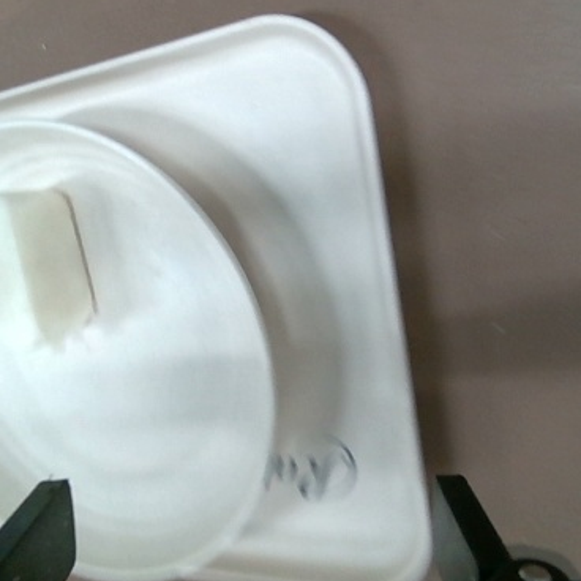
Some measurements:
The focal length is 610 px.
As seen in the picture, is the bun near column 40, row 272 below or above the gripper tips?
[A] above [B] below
[A]
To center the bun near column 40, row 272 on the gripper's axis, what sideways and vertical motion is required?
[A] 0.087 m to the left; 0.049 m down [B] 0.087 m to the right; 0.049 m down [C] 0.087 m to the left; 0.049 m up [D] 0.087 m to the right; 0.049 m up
[C]
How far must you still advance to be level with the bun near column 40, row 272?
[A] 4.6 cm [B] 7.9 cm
[B]
